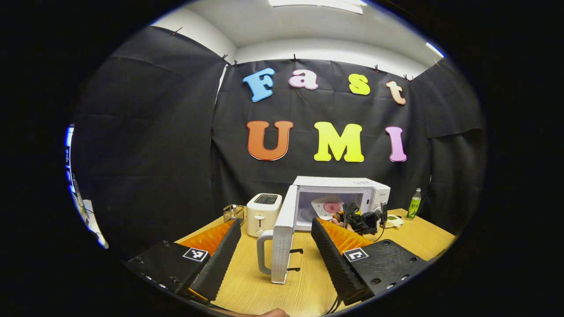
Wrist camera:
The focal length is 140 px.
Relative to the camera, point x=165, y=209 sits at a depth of sixty centimetres.
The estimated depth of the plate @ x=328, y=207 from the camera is fifty-one centimetres.
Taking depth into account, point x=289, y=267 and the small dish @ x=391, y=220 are sixty-one centimetres apart.
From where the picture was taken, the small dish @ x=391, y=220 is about fifty-one centimetres away.
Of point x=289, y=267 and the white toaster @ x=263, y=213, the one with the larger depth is the white toaster @ x=263, y=213.
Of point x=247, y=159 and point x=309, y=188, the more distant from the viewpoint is point x=247, y=159.
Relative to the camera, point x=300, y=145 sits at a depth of ninety-one centimetres.
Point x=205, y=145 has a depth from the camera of ninety-one centimetres.
